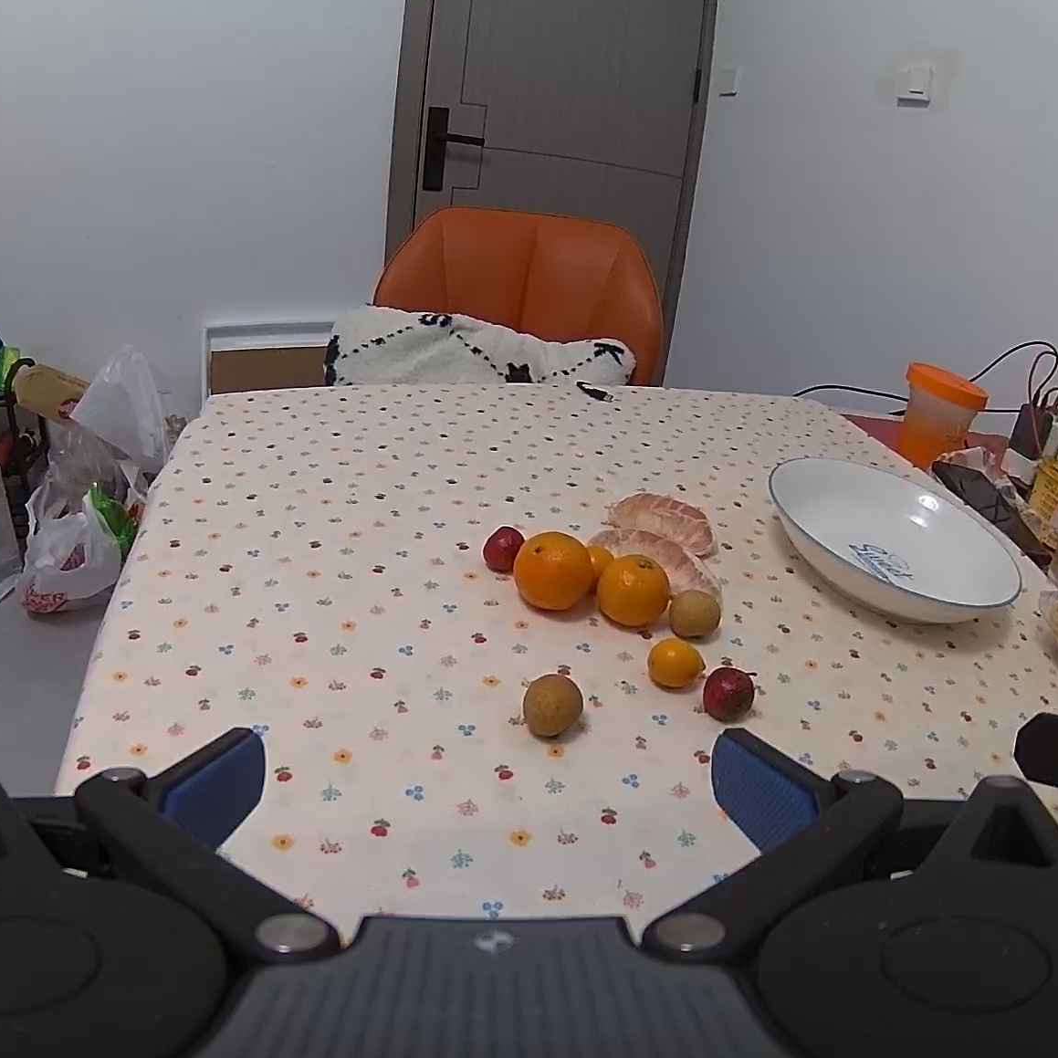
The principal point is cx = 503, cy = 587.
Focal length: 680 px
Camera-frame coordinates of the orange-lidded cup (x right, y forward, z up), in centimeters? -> 48.8, 60.7, 17.7
